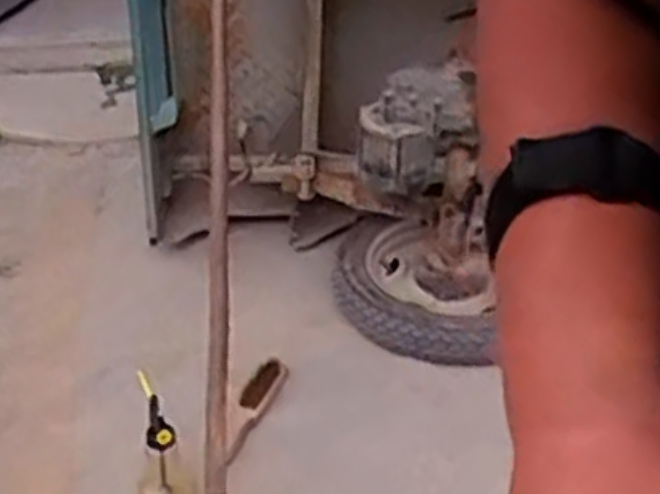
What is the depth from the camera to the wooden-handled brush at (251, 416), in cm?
158.6
